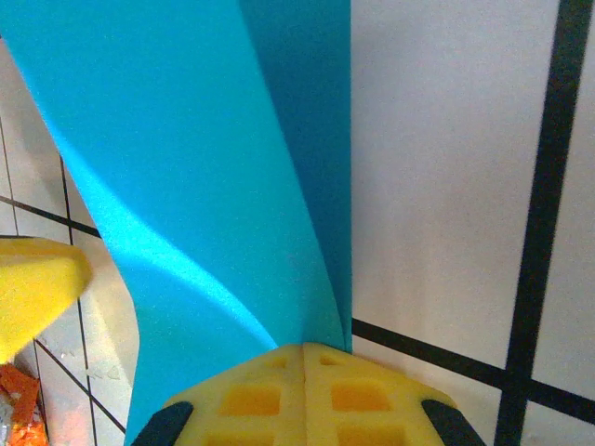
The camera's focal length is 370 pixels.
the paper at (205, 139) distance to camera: 0.081 metres
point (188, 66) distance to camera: 0.077 metres
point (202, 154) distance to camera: 0.082 metres
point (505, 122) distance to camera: 0.049 metres
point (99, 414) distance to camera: 0.177 metres
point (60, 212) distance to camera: 0.158 metres
